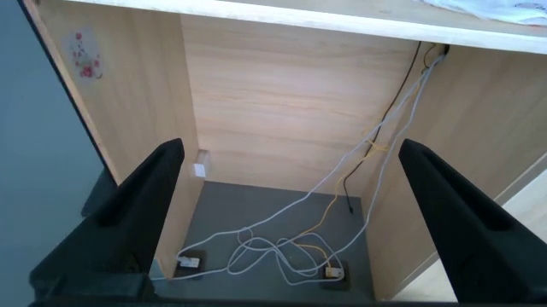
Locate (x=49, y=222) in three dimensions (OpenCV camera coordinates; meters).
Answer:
(-0.951, 0.260, 1.218)

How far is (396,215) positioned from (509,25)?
71.5 centimetres

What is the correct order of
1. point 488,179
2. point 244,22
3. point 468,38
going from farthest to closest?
point 244,22 > point 488,179 > point 468,38

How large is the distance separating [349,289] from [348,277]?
0.041 meters

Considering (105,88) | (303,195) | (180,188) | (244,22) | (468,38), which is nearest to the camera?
(468,38)

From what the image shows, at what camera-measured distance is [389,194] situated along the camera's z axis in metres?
1.000

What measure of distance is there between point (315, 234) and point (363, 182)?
0.297m

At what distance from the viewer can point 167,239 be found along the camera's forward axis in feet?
2.976

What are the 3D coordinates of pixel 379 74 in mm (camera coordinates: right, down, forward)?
(322, -264, 871)

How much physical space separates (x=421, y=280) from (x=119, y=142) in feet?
2.774

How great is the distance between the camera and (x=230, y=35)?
814 millimetres

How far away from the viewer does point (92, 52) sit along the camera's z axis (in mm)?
452

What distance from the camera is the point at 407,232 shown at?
862 mm

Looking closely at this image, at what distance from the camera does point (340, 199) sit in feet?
4.152

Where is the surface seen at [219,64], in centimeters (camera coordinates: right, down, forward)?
(-16.7, -29.8, 87.9)

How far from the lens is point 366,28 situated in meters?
0.314

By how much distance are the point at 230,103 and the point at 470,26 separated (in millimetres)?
762

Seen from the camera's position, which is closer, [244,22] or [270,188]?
[244,22]

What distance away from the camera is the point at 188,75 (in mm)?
906

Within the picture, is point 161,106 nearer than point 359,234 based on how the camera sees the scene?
Yes

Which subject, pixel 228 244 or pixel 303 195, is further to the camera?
pixel 303 195

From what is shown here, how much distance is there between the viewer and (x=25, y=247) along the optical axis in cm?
112.7

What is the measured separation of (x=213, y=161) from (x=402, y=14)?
3.178ft
